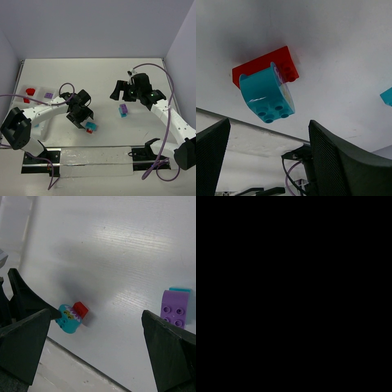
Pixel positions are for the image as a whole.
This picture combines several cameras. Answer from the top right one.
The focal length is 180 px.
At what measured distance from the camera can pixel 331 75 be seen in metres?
0.23

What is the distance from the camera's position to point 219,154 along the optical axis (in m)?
0.12

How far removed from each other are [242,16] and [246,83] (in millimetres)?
55

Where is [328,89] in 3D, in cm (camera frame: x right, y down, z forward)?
(4.8, -1.2, 25.9)

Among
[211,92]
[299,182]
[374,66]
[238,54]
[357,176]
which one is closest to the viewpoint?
[357,176]

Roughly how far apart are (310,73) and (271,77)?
0.08m

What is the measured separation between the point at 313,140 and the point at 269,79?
60 millimetres

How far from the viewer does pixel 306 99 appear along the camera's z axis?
10.50 inches

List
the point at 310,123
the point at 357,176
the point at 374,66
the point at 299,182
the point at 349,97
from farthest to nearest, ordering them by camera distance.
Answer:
the point at 299,182 → the point at 349,97 → the point at 374,66 → the point at 310,123 → the point at 357,176

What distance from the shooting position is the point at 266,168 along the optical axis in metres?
0.56

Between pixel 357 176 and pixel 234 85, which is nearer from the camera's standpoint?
pixel 357 176

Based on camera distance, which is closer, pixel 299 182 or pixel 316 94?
pixel 316 94

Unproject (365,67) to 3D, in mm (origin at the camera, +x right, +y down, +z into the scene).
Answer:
(90, -39, 236)

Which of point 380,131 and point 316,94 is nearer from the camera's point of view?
point 316,94

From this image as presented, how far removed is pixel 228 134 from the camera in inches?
5.62

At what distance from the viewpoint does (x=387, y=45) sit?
0.697ft

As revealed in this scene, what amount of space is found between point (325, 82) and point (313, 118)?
99 millimetres

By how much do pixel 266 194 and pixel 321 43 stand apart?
2.787 feet

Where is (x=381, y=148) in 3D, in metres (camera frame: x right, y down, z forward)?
(0.305, 0.178, 0.654)

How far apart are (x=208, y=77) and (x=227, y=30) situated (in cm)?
6.3

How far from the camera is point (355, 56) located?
21.5 centimetres

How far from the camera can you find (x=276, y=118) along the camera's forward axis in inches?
6.73

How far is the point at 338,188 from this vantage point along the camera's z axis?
80mm
